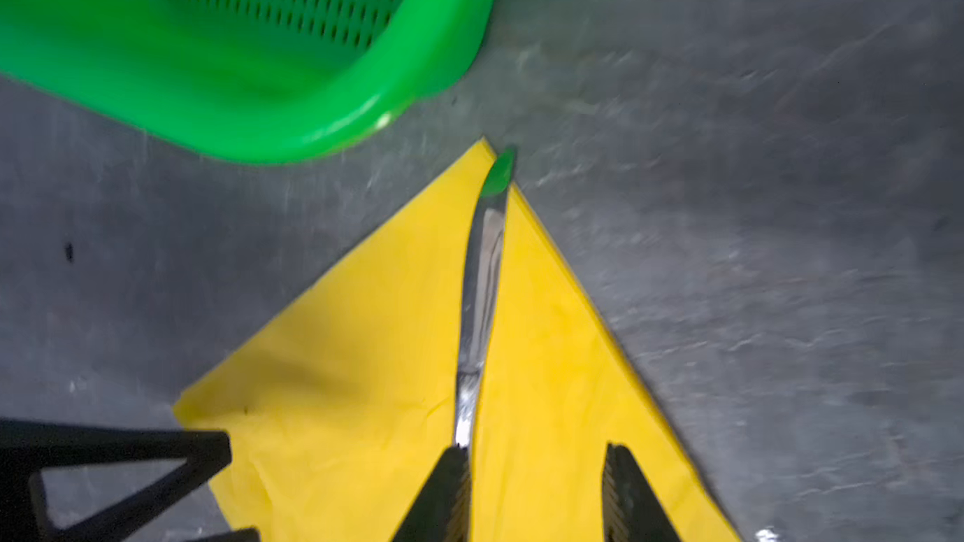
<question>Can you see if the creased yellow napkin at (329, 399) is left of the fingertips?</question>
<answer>yes</answer>
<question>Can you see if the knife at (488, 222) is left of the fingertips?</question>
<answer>yes</answer>
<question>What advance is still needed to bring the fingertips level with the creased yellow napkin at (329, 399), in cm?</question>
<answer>The creased yellow napkin at (329, 399) is 10 cm ahead.</answer>
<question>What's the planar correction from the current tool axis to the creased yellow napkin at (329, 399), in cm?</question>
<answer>To line the gripper up with the creased yellow napkin at (329, 399) in its own frame, it should move 10 cm to the left and 9 cm down.</answer>
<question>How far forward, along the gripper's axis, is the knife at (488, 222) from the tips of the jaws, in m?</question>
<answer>Still 0.12 m.</answer>
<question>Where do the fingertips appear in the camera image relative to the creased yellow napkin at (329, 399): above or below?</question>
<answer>The fingertips appear below the creased yellow napkin at (329, 399) in the camera image.</answer>
